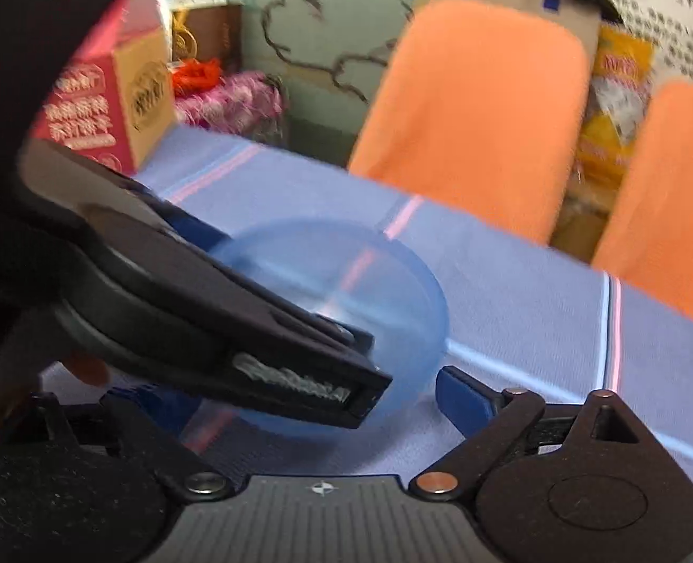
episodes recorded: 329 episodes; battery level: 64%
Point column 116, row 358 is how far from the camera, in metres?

~0.061m

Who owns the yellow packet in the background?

Can't tell from the photo

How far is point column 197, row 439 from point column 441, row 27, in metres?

~0.719m

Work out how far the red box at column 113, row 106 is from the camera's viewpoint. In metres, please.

~0.258m

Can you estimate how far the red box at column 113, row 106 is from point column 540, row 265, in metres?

~0.349m

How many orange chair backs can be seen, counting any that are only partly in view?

Two

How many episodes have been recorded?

329 episodes have been recorded.

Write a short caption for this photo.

Gripper over a translucent blue round item

